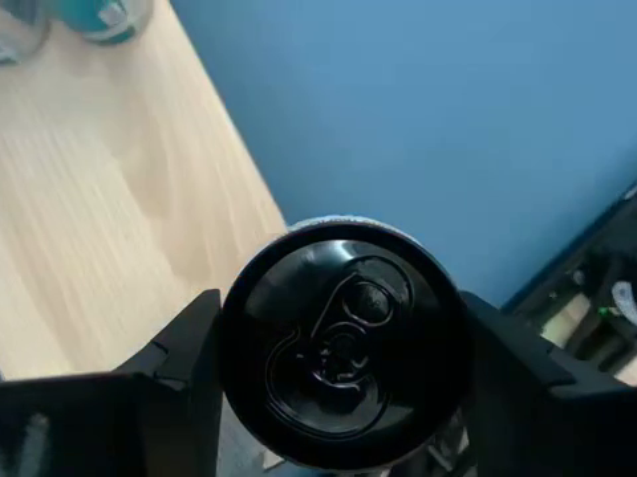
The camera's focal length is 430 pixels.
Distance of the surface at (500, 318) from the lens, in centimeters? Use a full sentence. From the lens, the surface at (500, 318) is about 8.7 centimeters away.
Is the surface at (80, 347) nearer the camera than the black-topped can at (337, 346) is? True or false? false
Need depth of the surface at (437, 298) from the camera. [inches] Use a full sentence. The surface at (437, 298) appears at a camera distance of 3.6 inches.
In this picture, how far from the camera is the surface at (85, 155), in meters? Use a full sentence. The depth of the surface at (85, 155) is 0.239 meters.
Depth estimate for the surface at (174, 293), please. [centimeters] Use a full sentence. In camera coordinates, the surface at (174, 293) has a depth of 24.0 centimeters.
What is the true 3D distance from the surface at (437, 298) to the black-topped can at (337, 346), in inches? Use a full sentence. Measured in 3D, the distance from the surface at (437, 298) to the black-topped can at (337, 346) is 0.9 inches.
